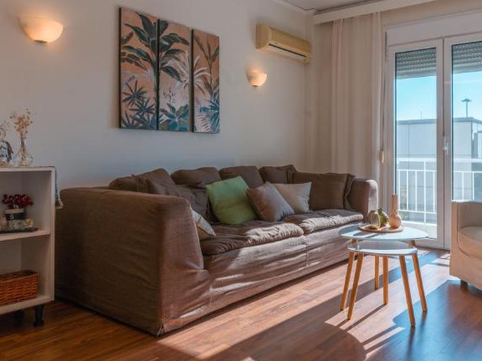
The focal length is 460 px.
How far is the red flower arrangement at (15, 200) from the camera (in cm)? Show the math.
Edges: (1, 201), (32, 200)
True span ≈ 18.6 cm
Apparent span = √((32 - 1)² + (201 - 200)²) = 31 px
Distance = focal length · true span / apparent span = 460 · 18.6 / 31 = 276.0 cm
